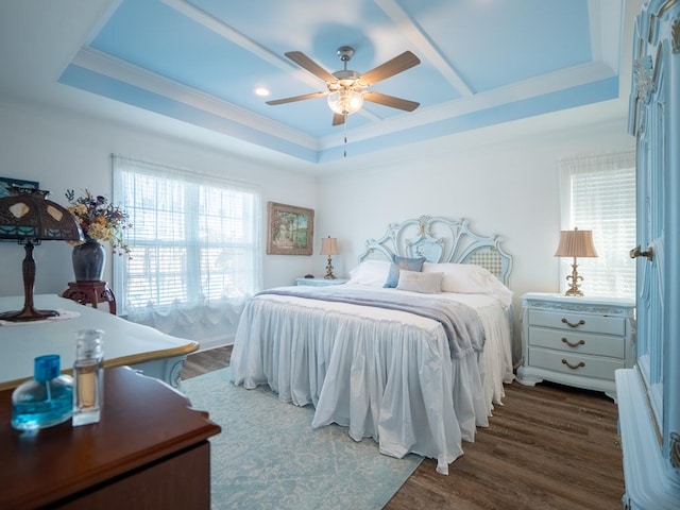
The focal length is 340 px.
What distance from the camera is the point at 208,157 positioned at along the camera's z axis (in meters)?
4.11

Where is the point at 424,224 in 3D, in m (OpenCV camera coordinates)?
(1.06, -0.38, 4.27)

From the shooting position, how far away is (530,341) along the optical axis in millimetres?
3127

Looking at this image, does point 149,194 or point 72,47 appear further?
point 149,194

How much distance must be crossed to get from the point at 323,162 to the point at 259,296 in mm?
2370

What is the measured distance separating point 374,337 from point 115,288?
269cm

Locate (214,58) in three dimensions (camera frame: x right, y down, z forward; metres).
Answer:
(-1.02, -1.58, 2.75)

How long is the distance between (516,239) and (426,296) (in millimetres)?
1453

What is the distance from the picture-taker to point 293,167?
4883 mm

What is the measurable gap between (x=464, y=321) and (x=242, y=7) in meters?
2.51

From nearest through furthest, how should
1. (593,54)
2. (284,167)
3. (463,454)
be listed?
(463,454), (593,54), (284,167)

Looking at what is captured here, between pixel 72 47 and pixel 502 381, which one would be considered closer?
pixel 72 47

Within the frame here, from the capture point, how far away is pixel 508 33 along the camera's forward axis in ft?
8.05

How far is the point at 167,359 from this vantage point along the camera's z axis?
1.05 m

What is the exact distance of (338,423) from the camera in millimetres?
2340

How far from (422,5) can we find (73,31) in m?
2.12

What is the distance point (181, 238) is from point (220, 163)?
1075mm

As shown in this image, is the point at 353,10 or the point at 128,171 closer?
the point at 353,10

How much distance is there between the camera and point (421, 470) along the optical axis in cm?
187

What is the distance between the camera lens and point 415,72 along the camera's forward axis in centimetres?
295

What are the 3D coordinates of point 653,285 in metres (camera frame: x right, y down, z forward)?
(0.89, 0.09, 0.96)

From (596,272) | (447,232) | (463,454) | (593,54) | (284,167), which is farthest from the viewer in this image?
(284,167)

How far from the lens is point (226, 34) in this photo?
241 centimetres
